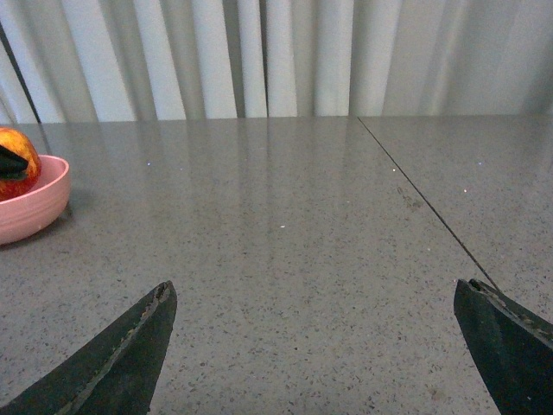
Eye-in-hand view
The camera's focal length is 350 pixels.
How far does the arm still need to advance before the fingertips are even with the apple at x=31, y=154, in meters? approx. 0.262 m
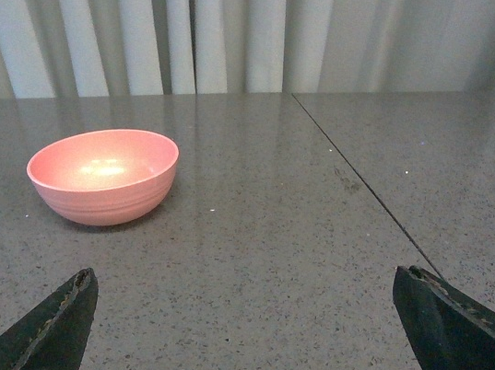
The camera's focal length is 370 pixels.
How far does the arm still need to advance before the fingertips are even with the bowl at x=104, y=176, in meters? approx. 0.280 m
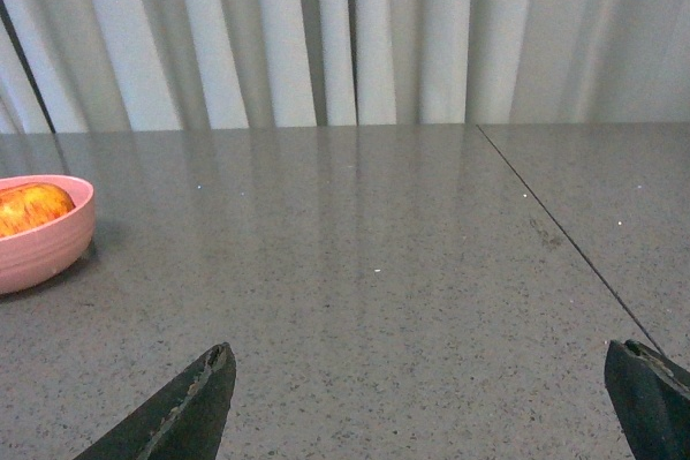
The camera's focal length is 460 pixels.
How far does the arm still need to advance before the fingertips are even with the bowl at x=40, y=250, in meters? approx. 0.198 m
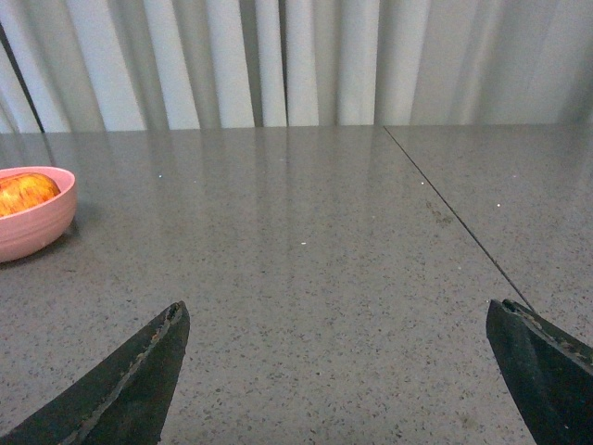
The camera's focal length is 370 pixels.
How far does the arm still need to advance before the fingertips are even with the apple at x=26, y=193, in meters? approx. 0.237 m
